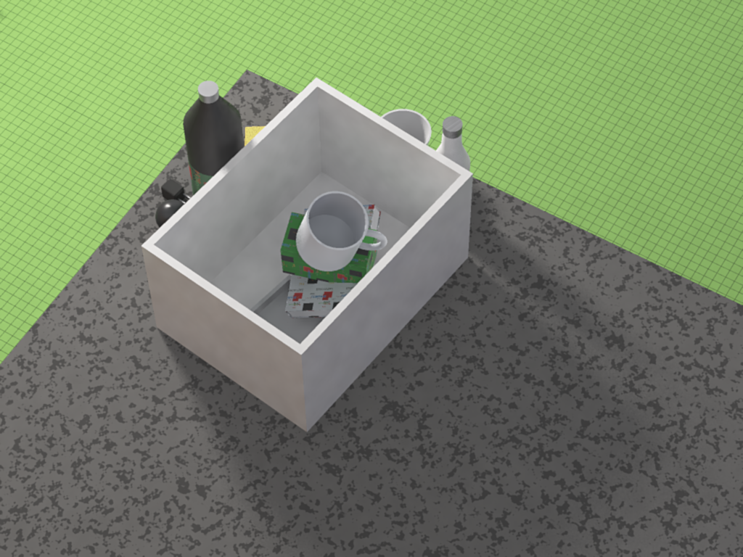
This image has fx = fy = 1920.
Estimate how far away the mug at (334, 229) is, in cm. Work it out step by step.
True size ~ 11.3 cm
Edge pixels: (298, 247), (366, 214)
Size in the image = sqrt((366 - 298)**2 + (247 - 214)**2) = 76 px
Depth = focal length * true size / size in the image = 1920 * 11.3 / 76 = 285.5 cm
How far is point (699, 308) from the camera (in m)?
2.974
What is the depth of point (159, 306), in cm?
289.7
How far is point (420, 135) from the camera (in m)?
3.107
